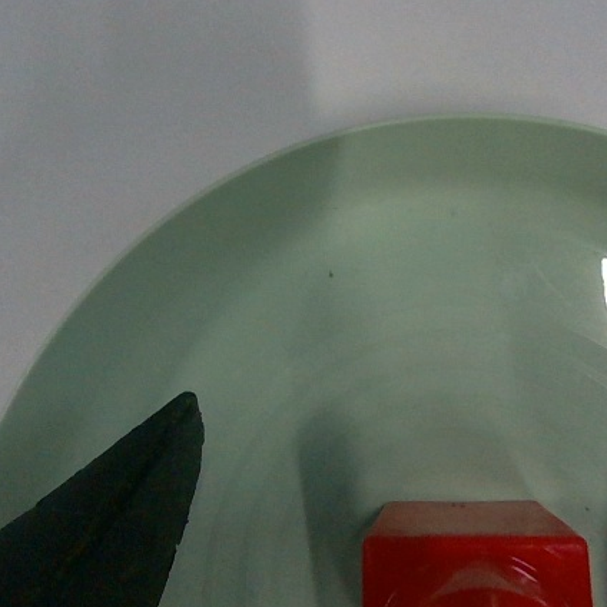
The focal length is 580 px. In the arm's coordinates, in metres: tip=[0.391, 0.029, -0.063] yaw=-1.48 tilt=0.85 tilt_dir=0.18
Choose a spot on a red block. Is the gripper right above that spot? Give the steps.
Red block: pixel (477, 560)
Spot straight below the gripper: (438, 424)
Error right in the image ~ 0.006 m
Error up in the image ~ -0.023 m
Image right, in the arm's axes = (cos(yaw), sin(yaw)) = (cos(-1.48), sin(-1.48)) = (0.091, -0.996)
Image up, in the arm's axes = (-sin(yaw), cos(yaw)) = (0.996, 0.091)
Move = error right * image right + error up * image up = 0.006 * (0.091, -0.996) + (-0.023) * (0.996, 0.091) = (-0.022, -0.008) m
Target = tip + move = (0.391, 0.029) + (-0.022, -0.008) = (0.369, 0.021) m
Distance to move = sqrt((-0.022)**2 + (-0.008)**2) = 0.023 m
Lined up (within 0.02 m)? 0.023 >= 0.02, so no
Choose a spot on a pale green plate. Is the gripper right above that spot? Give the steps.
Pale green plate: pixel (493, 246)
Spot straight below the gripper: (438, 424)
Error right in the image ~ 0.012 m
Error up in the image ~ 0.038 m
Image right, in the arm's axes = (cos(yaw), sin(yaw)) = (cos(-1.48), sin(-1.48)) = (0.091, -0.996)
Image up, in the arm's axes = (-sin(yaw), cos(yaw)) = (0.996, 0.091)
Move = error right * image right + error up * image up = 0.012 * (0.091, -0.996) + 0.038 * (0.996, 0.091) = (0.039, -0.008) m
Target = tip + move = (0.391, 0.029) + (0.039, -0.008) = (0.430, 0.021) m
Distance to move = sqrt(0.039**2 + (-0.008)**2) = 0.040 m
Lined up (within 0.02 m)? 0.040 >= 0.02, so no
